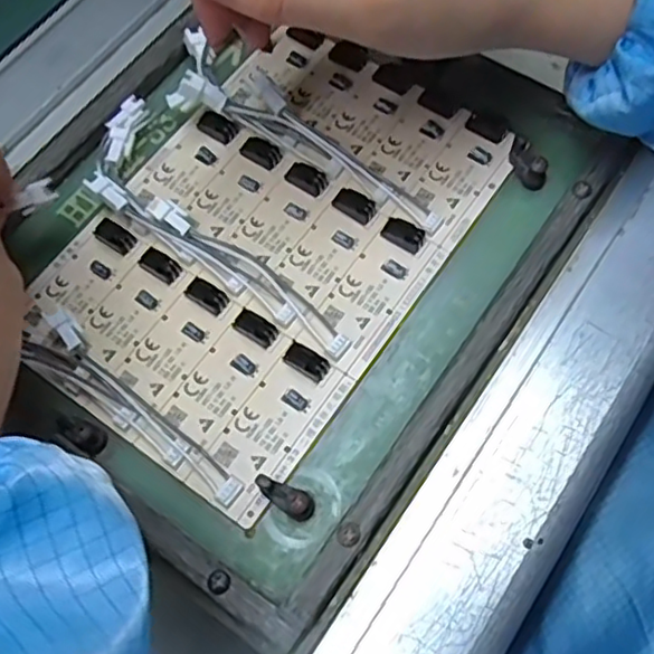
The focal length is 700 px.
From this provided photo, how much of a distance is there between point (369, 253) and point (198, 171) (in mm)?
83

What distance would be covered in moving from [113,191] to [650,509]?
36.0 centimetres

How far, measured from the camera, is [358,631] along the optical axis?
0.720 ft

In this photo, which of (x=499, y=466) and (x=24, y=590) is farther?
(x=499, y=466)

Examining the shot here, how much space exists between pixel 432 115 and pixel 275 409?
0.146 meters

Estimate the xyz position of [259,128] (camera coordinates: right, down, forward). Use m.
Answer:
(-0.028, -0.085, 0.301)

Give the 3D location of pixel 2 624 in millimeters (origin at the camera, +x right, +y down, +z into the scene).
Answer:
(-64, 59, 141)

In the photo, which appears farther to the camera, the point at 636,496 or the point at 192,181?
the point at 636,496

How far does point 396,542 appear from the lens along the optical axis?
23.2 cm

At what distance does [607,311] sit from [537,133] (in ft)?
0.290

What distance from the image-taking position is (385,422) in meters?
0.253

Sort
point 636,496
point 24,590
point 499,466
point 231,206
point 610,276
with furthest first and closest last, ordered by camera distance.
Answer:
point 636,496 → point 231,206 → point 610,276 → point 499,466 → point 24,590

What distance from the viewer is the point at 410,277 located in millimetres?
275

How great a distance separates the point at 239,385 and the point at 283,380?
0.016 metres

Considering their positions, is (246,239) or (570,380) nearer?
(570,380)

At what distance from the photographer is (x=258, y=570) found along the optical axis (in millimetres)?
236

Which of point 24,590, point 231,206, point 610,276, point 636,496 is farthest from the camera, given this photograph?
point 636,496

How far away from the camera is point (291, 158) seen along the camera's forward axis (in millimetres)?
298

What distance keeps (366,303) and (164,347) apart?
7.9 centimetres

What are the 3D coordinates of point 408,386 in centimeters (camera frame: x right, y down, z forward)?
(3.0, 2.2, 25.8)

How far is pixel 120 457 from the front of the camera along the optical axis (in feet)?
0.834

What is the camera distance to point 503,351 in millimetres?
263

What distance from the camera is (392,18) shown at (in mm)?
218
